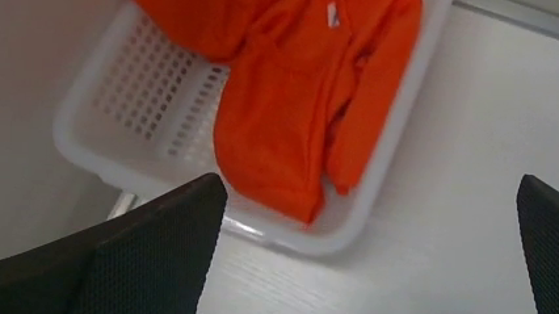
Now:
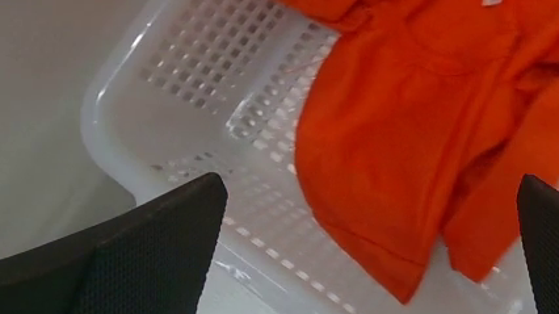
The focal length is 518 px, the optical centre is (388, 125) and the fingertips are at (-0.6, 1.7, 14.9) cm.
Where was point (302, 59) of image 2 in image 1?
[211, 94]
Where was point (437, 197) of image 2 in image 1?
[315, 144]
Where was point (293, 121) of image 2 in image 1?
[210, 131]
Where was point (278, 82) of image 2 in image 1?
[196, 111]
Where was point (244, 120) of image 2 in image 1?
[175, 142]
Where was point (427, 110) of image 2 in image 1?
[299, 95]
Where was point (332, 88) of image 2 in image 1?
[234, 99]
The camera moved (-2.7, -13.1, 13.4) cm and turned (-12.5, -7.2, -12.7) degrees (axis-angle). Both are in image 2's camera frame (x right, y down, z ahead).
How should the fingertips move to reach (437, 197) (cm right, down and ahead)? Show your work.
Same point in image 1: (315, 144)
Lens distortion: small
Without the rotation = (315, 144) rotated by (12.5, 7.2, 12.7) degrees = (390, 22)
Shift in y = 22 − 197 = -175 px
Pixels from centre = 22 − 125 = -103 px
Depth = (focal length × move down − pixels from centre × move ahead) ÷ shift = (518 × (-13.1) − (-103) × 13.4) ÷ (-175) = (-6785.8 − (-1380.2)) ÷ (-175) = -5405.6 ÷ (-175) = 30.9 cm
Right of the camera = (x − centre x) × depth ÷ focal length = (437 − 388) × 30.9 ÷ 518 = 2.9 cm
Down from the camera = (y − centre y) × depth ÷ focal length = (197 − 125) × 30.9 ÷ 518 = 4.3 cm
Offset = (right, down, depth) − fingertips = (2.9, 4.3, 30.9) − (-0.6, 1.7, 14.9) = (3.5, 2.6, 16.0) cm
Between the fingers? no
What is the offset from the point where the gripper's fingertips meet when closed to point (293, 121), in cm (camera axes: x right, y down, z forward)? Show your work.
Same point in image 1: (210, 131)
Lens distortion: small
Without the rotation = (210, 131) rotated by (12.5, 7.2, 12.7) degrees = (291, -13)
Shift in y = -13 − 121 = -134 px
Pixels from centre = -13 − 125 = -138 px
Depth = (focal length × move down − pixels from centre × move ahead) ÷ shift = (518 × (-13.1) − (-138) × 13.4) ÷ (-134) = (-6785.8 − (-1849.2)) ÷ (-134) = -4936.6 ÷ (-134) = 36.8 cm
Right of the camera = (x − centre x) × depth ÷ focal length = (293 − 388) × 36.8 ÷ 518 = -6.7 cm
Down from the camera = (y − centre y) × depth ÷ focal length = (121 − 125) × 36.8 ÷ 518 = -0.3 cm
Offset = (right, down, depth) − fingertips = (-6.7, -0.3, 36.8) − (-0.6, 1.7, 14.9) = (-6.1, -2.0, 21.9) cm
Between the fingers? no
